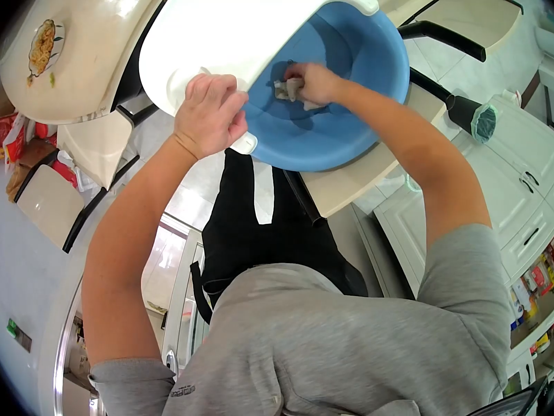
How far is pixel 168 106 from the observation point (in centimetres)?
28.4

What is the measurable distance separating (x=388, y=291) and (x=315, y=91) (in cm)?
83.2

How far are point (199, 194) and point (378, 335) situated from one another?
1313 millimetres

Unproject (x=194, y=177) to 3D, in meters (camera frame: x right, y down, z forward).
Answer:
(-0.513, -0.190, 1.247)

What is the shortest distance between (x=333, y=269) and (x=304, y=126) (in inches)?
12.96

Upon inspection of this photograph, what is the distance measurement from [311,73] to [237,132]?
0.176 m

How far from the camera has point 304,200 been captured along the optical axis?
1.517 feet

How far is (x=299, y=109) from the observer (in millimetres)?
458

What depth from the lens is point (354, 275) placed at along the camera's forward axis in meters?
0.463

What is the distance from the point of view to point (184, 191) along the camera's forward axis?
1.279 meters

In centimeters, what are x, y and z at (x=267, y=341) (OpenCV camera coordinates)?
(-1.1, 13.7, 18.8)

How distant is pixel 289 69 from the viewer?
0.368 m

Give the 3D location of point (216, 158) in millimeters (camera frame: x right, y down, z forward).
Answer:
(-335, -271, 1120)

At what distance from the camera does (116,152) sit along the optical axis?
24.74 inches

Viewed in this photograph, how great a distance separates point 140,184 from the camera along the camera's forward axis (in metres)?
0.231

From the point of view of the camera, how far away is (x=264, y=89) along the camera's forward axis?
41.5cm

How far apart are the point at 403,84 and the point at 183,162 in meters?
0.394

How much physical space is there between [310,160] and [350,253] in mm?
696
